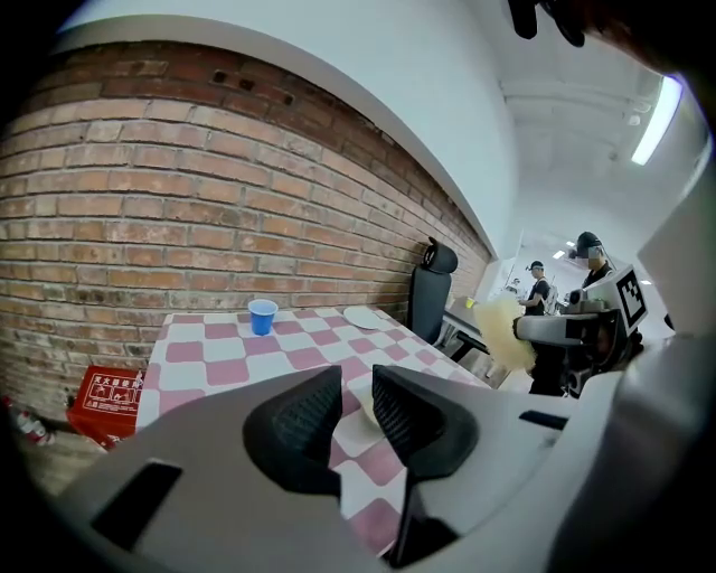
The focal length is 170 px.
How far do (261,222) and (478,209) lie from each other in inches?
50.68

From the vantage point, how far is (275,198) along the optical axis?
424 millimetres

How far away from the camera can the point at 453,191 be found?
786 mm

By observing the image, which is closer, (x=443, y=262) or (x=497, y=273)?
(x=443, y=262)

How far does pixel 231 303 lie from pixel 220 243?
7.33 inches

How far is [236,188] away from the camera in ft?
1.152

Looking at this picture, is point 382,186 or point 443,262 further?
point 443,262

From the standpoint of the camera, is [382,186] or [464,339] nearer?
[382,186]

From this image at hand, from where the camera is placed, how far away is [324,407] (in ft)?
0.268

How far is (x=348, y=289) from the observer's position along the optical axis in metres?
0.732

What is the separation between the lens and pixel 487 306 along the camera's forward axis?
0.176m

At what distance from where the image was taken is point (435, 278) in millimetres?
951

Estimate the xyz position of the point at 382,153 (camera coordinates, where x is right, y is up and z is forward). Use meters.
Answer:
(0.095, 0.515, 0.561)

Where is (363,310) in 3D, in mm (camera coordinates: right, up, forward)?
(24, -113, 763)

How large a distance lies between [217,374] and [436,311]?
1.102 m

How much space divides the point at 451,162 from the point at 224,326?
106.6cm

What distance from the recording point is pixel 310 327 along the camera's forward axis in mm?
535
